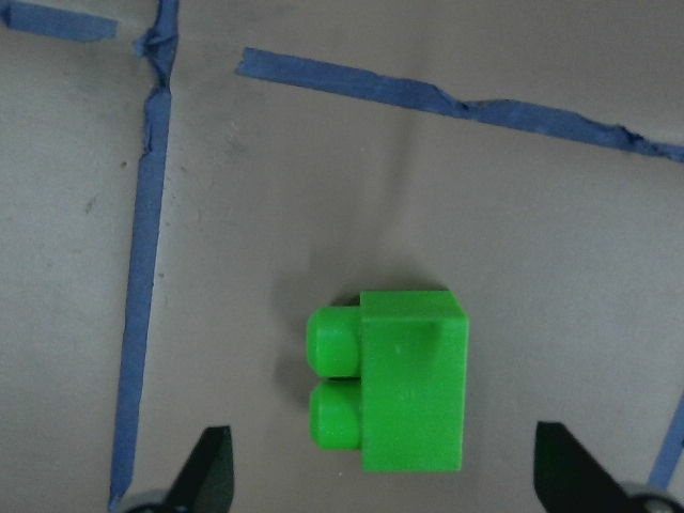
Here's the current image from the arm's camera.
### Using depth, how far is the brick seen at (412, 385) from the spot at (628, 30)?
15.1 centimeters.

### How distant is the spot at (366, 262) from the spot at (580, 91)?
10.3 centimeters.

### Work out how far the spot at (363, 186) is from the camera's viewpoint.
19.4 centimeters.

### Where along the depth axis is the spot at (366, 262), counting from the camera?
20.1 centimeters.

